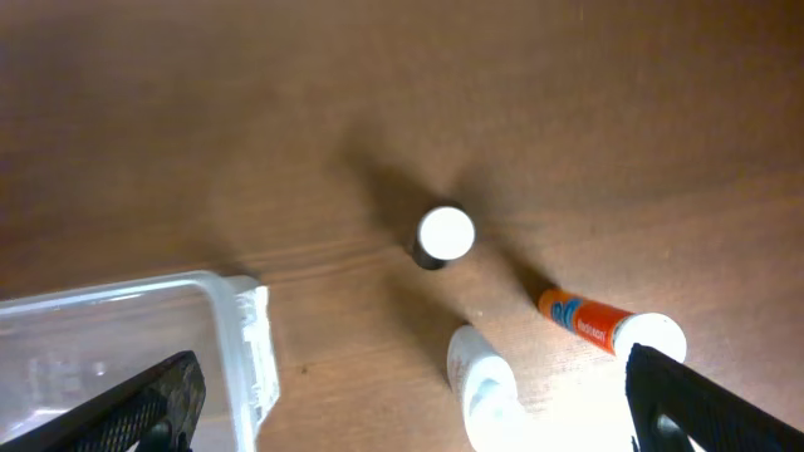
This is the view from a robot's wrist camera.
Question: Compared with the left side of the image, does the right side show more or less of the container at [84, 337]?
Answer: less

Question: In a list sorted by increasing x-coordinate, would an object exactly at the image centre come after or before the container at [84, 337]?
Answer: after

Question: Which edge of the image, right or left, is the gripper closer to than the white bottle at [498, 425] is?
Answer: left

